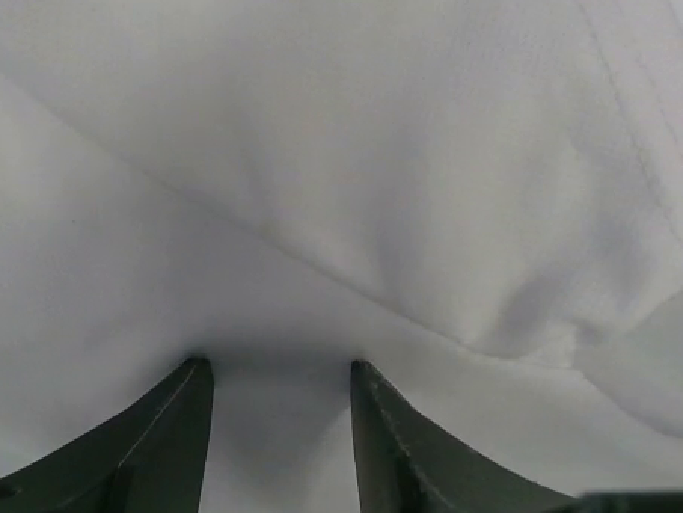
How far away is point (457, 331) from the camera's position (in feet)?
0.496

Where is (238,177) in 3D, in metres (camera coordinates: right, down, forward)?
(-0.023, -0.018, 0.132)

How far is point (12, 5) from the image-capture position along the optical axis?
0.117 m

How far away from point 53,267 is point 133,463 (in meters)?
0.072

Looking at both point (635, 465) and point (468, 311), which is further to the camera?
point (635, 465)

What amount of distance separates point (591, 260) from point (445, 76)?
5.7cm

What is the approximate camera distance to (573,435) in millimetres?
175

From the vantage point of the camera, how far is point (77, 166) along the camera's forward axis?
129 mm

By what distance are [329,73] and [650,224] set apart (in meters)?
0.082

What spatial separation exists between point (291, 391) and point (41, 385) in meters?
0.064

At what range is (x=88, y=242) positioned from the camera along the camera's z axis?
0.134m

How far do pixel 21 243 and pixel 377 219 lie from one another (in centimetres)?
8.3

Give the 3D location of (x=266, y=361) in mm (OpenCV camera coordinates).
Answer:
(-20, 27, 151)

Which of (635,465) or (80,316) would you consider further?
(635,465)

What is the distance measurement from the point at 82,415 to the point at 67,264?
0.041 metres

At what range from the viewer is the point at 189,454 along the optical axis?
11.3 cm

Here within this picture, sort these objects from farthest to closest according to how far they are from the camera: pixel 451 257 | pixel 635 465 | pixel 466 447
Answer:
pixel 635 465 → pixel 451 257 → pixel 466 447

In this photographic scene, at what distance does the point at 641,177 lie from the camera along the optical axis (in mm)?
135

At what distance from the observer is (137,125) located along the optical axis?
12.7 centimetres

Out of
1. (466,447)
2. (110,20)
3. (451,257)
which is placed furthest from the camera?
(451,257)

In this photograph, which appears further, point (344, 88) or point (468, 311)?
point (468, 311)

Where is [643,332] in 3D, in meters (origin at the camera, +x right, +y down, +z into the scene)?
(0.085, 0.022, 0.168)

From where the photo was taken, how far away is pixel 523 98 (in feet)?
0.428
